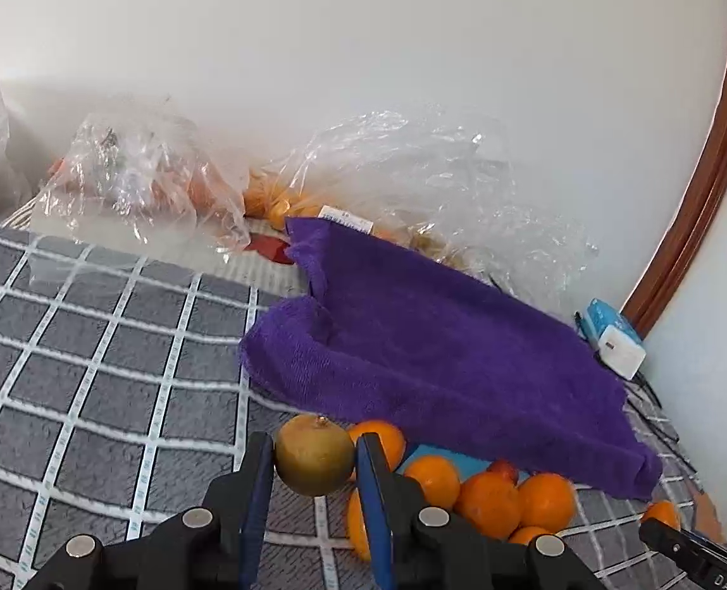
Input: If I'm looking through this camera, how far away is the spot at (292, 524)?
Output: The depth of the spot at (292, 524) is 146 millimetres.
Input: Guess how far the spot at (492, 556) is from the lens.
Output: Along the camera's viewing axis, the spot at (492, 556) is 65 millimetres out.
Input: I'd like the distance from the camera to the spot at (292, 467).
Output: The spot at (292, 467) appears at a camera distance of 104 millimetres.
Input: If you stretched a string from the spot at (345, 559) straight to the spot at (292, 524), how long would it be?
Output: Straight-line distance, the spot at (345, 559) to the spot at (292, 524): 29 millimetres.
